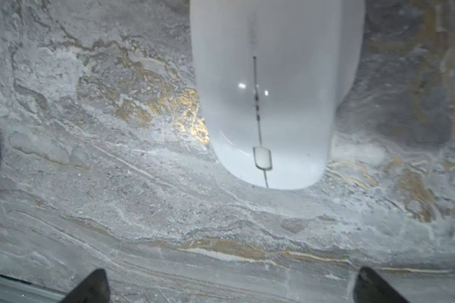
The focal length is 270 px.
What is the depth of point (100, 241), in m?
0.22
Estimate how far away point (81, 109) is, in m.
0.17
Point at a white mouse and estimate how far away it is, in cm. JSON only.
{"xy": [250, 21], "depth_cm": 9.2}
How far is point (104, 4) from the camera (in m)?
0.14
